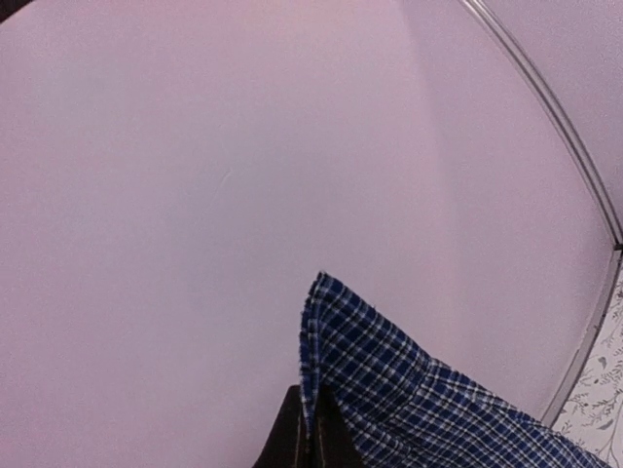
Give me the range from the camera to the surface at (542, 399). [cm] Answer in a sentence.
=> From the viewpoint of this photo, the surface at (542, 399) is 39.3 centimetres away.
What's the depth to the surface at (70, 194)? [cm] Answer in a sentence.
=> The photo places the surface at (70, 194) at a depth of 26.5 centimetres.
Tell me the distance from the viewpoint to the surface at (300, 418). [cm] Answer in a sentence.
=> The z-distance from the camera to the surface at (300, 418) is 7.3 centimetres.
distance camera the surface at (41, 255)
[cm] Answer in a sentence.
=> The distance from the camera to the surface at (41, 255) comes out to 24.8 centimetres.
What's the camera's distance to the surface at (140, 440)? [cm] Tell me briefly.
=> The depth of the surface at (140, 440) is 24.8 centimetres.
